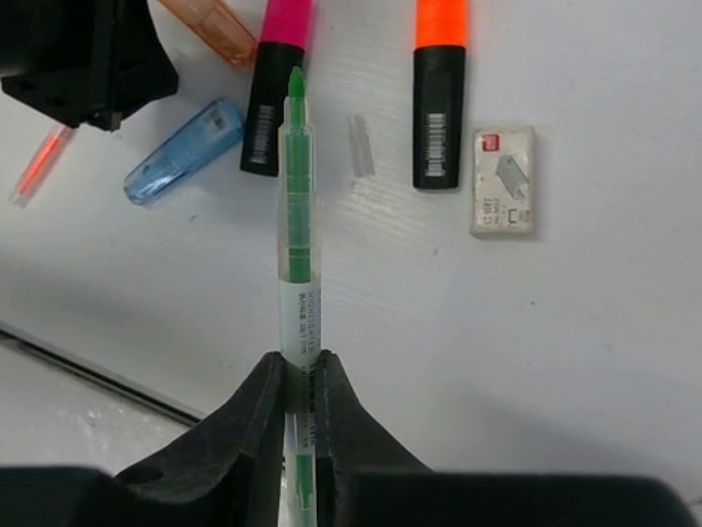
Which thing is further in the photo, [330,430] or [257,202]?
[257,202]

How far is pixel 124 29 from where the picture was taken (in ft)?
0.932

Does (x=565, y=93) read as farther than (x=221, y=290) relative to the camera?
No

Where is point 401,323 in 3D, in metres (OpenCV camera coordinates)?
(0.027, 0.033, 0.322)

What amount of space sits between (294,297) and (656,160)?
0.243 m

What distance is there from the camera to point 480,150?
0.990ft

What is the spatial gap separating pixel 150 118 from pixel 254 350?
15.6 cm

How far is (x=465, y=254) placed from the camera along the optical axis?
31.7 cm

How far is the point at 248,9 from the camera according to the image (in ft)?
1.144

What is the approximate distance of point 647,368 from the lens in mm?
296

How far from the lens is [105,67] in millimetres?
253

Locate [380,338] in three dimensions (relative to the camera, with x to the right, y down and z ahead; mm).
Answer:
(16, 41, 324)

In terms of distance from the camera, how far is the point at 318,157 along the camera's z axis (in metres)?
0.336

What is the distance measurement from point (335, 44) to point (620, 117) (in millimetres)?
157

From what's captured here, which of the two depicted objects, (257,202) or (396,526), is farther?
(257,202)

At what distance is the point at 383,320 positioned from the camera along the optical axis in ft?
1.064

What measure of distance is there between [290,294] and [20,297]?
320 millimetres
